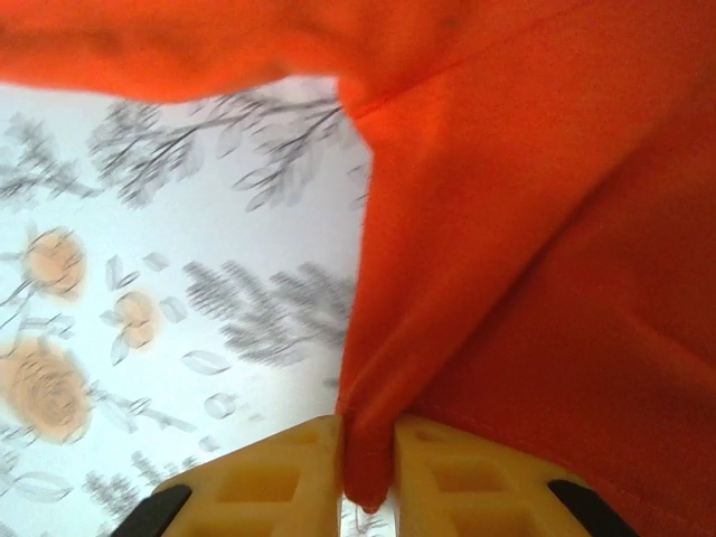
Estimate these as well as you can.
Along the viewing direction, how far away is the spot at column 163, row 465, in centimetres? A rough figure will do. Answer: Somewhere near 11 centimetres.
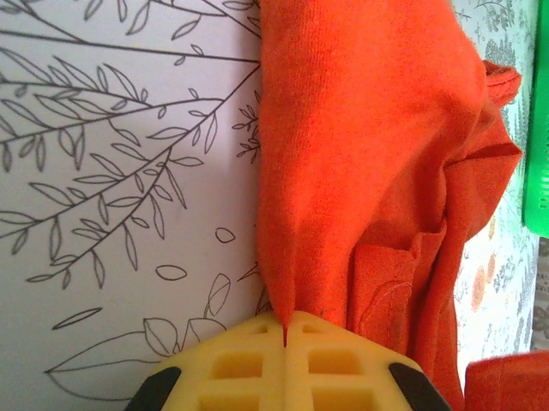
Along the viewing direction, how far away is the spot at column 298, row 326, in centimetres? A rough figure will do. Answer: Somewhere near 8 centimetres.
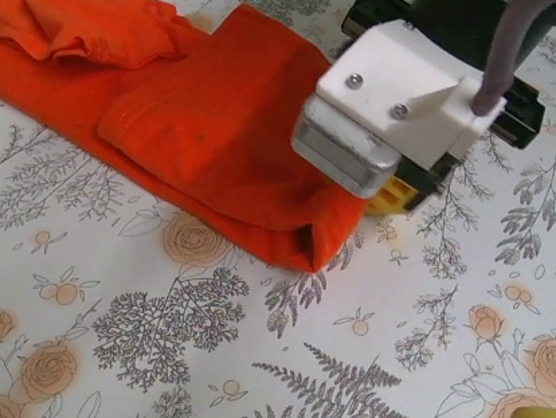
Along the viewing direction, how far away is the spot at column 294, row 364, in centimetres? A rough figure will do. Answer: Somewhere near 25 centimetres.
